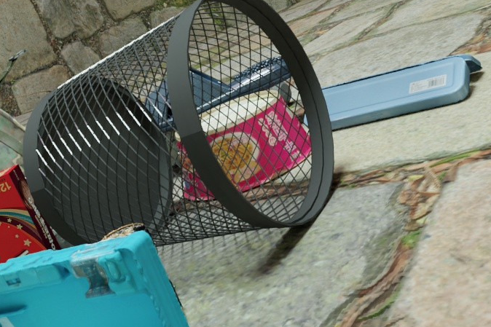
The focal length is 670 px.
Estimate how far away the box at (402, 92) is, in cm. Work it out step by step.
Opposite edges: (327, 106), (482, 67)
True span ≈ 19.8 cm
Span in the image = √((482 − 327)² + (106 − 67)²) = 160 px
Distance = focal length × true span / span in the image = 670 × 19.8 / 160 = 82.9 cm
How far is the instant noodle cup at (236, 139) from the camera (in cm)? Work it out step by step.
Opposite edges: (182, 187), (309, 133)
True span ≈ 16.9 cm
Span in the image = √((309 − 182)² + (187 − 133)²) = 138 px
Distance = focal length × true span / span in the image = 670 × 16.9 / 138 = 82.1 cm
